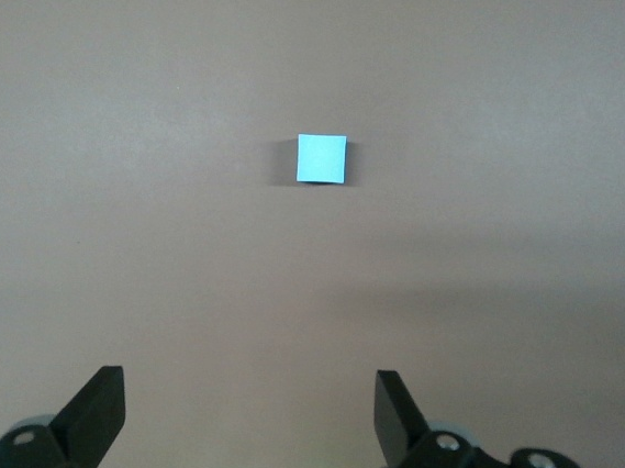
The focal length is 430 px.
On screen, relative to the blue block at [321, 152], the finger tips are lower.
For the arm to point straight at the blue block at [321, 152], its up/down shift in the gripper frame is 5.2 inches up.
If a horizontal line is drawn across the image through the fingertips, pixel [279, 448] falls below it.
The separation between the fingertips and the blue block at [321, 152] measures 16.7 inches.
